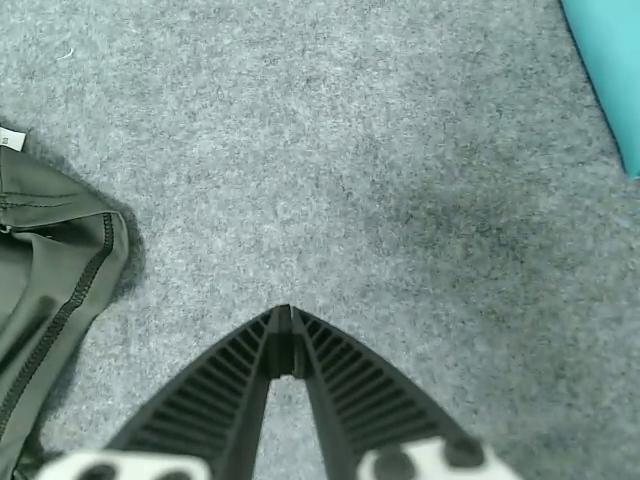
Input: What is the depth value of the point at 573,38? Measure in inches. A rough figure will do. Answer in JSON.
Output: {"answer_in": 10}
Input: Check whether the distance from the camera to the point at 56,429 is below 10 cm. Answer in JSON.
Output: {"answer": false}
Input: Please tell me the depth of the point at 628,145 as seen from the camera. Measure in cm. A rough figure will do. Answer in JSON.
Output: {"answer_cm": 22}
